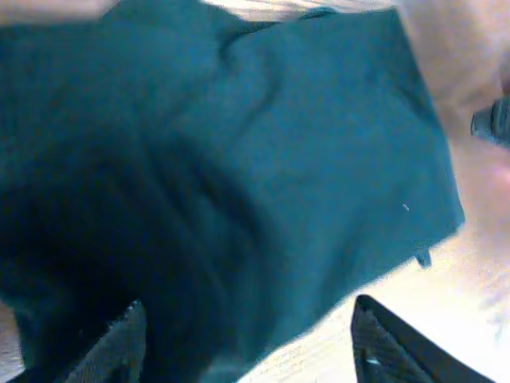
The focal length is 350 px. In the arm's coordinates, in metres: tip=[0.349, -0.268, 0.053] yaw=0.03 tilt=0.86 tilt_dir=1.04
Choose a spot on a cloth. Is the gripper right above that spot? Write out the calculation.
Cloth: pixel (204, 175)
Going straight down, the gripper lands at: (168, 301)
Offset right in the picture ≈ 0.013 m
Offset up in the picture ≈ 0.056 m
Picture right, in the arm's axes = (cos(yaw), sin(yaw)) = (cos(0.03), sin(0.03)) = (1.000, 0.030)
Picture up, in the arm's axes = (-sin(yaw), cos(yaw)) = (-0.030, 1.000)
Move = offset right × picture right + offset up × picture up = 0.013 × (1.000, 0.030) + 0.056 × (-0.030, 1.000) = (0.011, 0.056) m
New position = tip + move = (0.349, -0.268) + (0.011, 0.056) = (0.360, -0.212) m
Distance to move = √(0.011² + 0.056²) = 0.057 m
Lined up (within 0.02 m)? 0.057 ≥ 0.02, so no
